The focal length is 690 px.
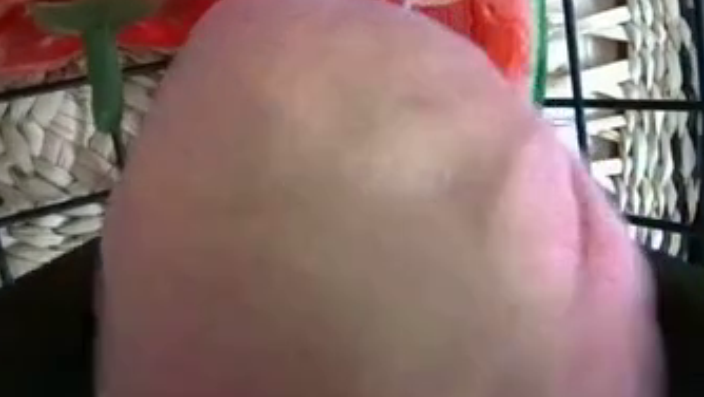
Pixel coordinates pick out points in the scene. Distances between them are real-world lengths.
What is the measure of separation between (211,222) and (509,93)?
0.127 ft

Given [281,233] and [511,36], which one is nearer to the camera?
[281,233]

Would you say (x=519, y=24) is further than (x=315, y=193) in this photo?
Yes

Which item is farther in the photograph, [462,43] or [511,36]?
[511,36]

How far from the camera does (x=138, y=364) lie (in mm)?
75

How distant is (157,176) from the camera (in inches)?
2.99

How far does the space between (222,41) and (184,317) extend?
0.107 ft

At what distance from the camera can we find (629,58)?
0.21m

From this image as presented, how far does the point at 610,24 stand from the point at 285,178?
0.541ft

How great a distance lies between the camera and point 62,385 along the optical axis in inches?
3.25

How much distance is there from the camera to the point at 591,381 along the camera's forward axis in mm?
74

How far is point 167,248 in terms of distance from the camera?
74mm

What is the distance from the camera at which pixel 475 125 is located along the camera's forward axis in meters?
0.08

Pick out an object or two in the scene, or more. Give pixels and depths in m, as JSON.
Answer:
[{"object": "round pink fruit", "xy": [380, 250], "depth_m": 0.071}]

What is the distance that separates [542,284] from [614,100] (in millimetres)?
152

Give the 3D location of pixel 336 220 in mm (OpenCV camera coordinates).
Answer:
(-2, 2, 71)

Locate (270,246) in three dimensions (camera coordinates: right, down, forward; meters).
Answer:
(-0.009, 0.005, 0.071)

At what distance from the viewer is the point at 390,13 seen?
0.09m
